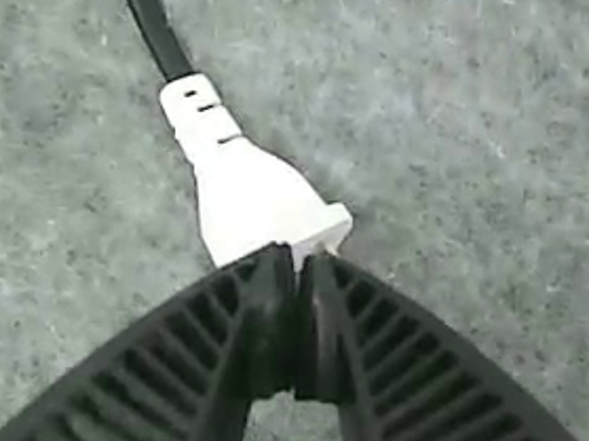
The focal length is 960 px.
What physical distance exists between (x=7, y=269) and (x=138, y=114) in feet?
0.112

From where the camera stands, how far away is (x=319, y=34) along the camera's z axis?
179 mm

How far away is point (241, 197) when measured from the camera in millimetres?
160

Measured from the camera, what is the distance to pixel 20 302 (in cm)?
16.4

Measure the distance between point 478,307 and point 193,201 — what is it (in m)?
0.055

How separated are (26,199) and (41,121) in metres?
0.014

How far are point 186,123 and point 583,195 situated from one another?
0.251ft

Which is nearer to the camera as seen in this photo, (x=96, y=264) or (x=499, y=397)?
(x=499, y=397)

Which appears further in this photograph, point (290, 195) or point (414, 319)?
point (290, 195)

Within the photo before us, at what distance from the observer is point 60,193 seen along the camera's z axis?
0.168 meters

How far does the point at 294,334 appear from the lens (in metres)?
0.126

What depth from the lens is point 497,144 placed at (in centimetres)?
18.1

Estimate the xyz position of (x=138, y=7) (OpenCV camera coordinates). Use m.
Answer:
(-0.028, -0.039, 0.172)

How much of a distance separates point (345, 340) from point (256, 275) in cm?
1.8

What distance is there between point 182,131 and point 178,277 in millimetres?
25

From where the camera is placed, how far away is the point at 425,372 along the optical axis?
108 mm

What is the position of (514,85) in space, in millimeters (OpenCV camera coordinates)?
(43, -26, 183)

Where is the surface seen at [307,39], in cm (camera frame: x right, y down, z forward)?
(0.2, -3.4, 17.8)

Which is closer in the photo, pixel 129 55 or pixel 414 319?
pixel 414 319

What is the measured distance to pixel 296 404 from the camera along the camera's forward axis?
0.168m

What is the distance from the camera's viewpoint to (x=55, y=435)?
3.83 inches
